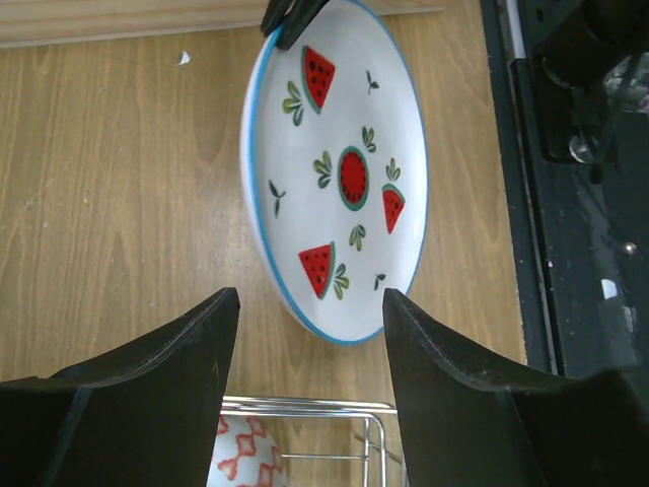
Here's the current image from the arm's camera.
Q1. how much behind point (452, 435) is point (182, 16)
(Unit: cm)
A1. 26.6 cm.

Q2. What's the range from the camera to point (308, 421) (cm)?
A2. 28.8 cm.

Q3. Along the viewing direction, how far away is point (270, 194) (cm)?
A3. 19.1 cm.

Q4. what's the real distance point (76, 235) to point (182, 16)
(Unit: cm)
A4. 20.3 cm.

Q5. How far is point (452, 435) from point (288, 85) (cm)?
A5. 17.8 cm.

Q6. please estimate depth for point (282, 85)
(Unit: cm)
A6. 19.4 cm.

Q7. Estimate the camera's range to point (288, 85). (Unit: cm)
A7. 19.9 cm.

